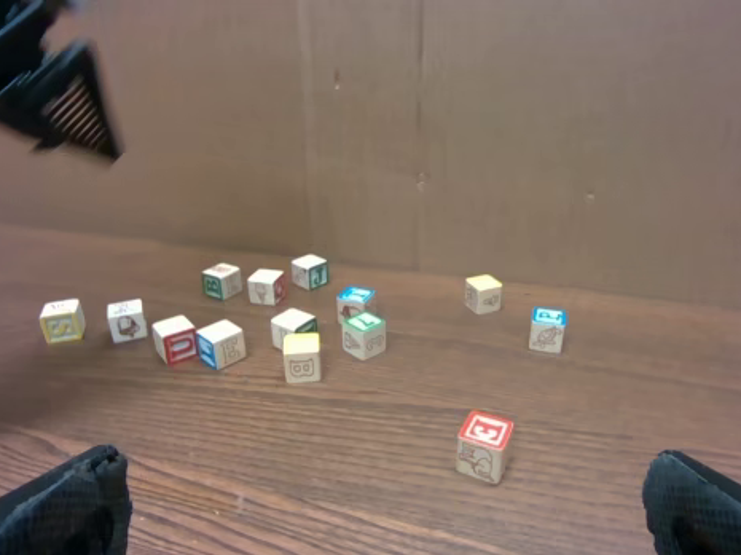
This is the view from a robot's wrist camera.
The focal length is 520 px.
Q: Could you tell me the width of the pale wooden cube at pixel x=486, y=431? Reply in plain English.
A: The true width of the pale wooden cube at pixel x=486, y=431 is 1.2 inches.
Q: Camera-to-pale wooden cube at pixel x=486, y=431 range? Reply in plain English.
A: Measured from the camera, the pale wooden cube at pixel x=486, y=431 is 13.2 inches away.
